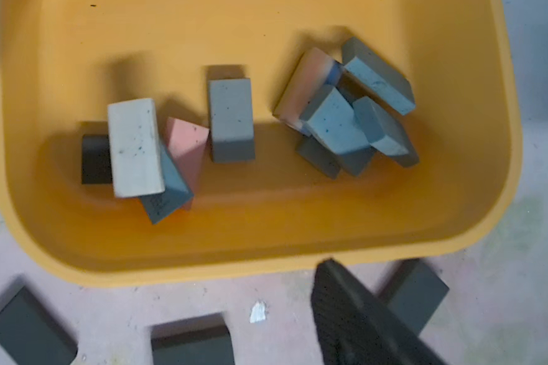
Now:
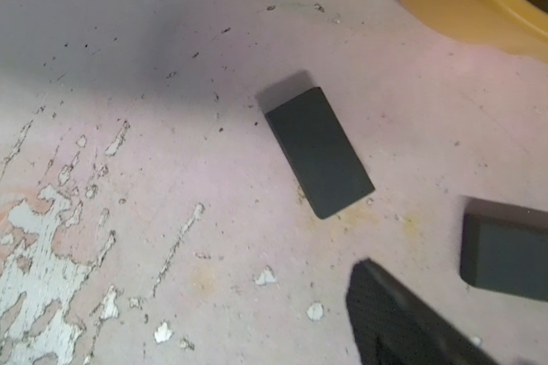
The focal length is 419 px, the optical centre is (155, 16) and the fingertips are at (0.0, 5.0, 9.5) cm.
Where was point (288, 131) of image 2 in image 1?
[6, 335]
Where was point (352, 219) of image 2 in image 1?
out of view
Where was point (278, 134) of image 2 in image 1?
[0, 340]
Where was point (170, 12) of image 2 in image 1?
out of view
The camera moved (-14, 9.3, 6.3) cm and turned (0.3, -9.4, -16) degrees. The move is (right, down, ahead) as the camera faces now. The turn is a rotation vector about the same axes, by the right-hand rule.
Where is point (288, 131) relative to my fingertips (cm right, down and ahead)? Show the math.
Same point in image 1: (6, 335)
Lens distortion: small
Without the rotation = (6, 335) rotated by (-0.3, 9.4, 16) degrees = (2, 278)
Disparity in x = 2 - 288 = -286 px
Pixels from centre = 2 - 155 = -153 px
Depth = (focal length × move right - pixels from centre × move ahead) / disparity = (419 × (-14) - (-153) × 6.3) / (-286) = (-5866 - (-963.9)) / (-286) = -4902.1 / (-286) = 17.1 cm
Right of the camera ≈ 5.5 cm
Down from the camera ≈ 4.4 cm
From the fingertips = (right, down, depth) - fingertips = (5.5, 4.4, 17.1) - (0.0, 5.0, 9.5) = (5.5, -0.6, 7.6) cm
If I closed now, would that point be between the fingertips? no
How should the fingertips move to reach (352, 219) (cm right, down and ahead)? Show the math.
Same point in image 1: out of view, so can't triangulate
Depth by eye ≈ 17.6 cm
Right of the camera ≈ 8.3 cm
Down from the camera ≈ 8.0 cm
From the fingertips = (right, down, depth) - fingertips = (8.3, 8.0, 17.6) - (0.0, 5.0, 9.5) = (8.3, 3.0, 8.1) cm
If I closed now, would that point be between the fingertips? no
